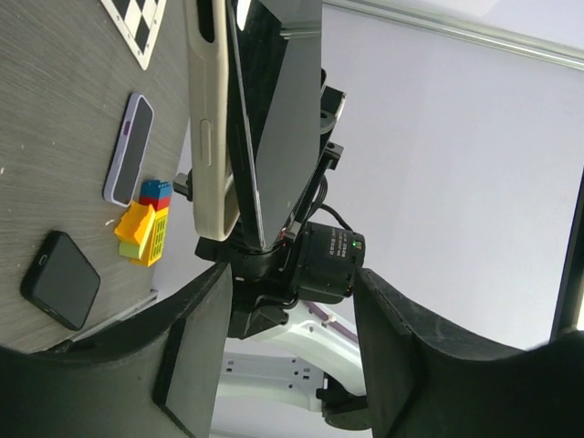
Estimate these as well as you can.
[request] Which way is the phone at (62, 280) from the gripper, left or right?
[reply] left
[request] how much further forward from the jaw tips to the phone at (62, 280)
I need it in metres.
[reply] 0.146
